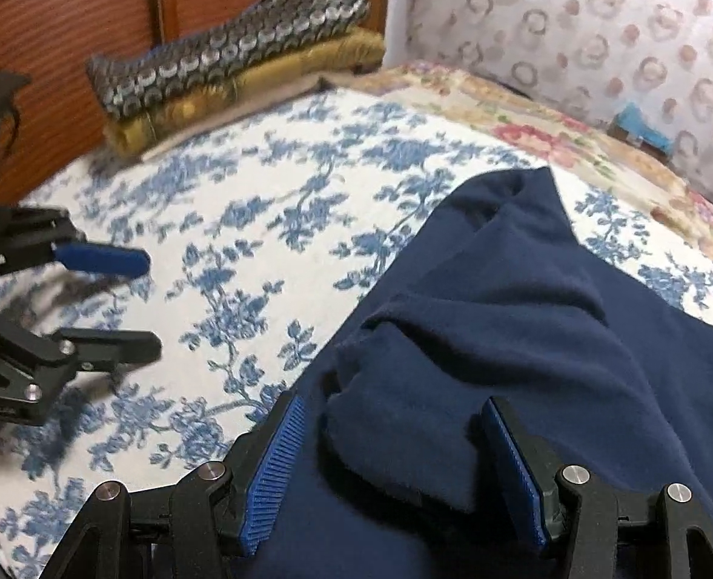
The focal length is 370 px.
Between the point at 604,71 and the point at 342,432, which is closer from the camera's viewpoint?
the point at 342,432

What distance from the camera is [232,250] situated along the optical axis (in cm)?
20.8

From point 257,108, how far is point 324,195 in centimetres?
17.5

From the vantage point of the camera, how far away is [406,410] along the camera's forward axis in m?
0.11

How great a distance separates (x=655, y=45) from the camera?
3.392 feet

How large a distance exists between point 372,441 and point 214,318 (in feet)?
0.36

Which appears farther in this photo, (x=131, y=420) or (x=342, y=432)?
(x=131, y=420)

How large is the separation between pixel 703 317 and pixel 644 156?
116.3cm

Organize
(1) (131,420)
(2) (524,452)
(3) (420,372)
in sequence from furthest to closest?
(1) (131,420), (3) (420,372), (2) (524,452)

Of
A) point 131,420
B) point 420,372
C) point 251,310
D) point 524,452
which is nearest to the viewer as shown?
point 524,452

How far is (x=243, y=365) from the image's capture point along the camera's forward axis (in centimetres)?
16.0

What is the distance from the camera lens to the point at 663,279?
0.651ft

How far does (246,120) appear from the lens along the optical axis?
32.7 centimetres

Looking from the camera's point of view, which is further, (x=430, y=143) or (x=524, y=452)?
(x=430, y=143)

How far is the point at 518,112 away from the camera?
1056 mm

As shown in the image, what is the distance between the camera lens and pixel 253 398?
0.15 meters

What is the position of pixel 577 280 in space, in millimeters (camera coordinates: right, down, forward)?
(96, -5, 144)

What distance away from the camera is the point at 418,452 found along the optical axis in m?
0.10

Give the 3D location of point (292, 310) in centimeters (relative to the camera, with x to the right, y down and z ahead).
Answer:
(-3.1, 1.0, 18.0)

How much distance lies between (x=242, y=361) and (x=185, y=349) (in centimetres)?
3.1

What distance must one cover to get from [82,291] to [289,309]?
0.14m

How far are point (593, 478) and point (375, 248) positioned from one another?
0.17 m

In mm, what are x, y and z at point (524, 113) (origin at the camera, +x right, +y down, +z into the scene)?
(547, -597, 1056)
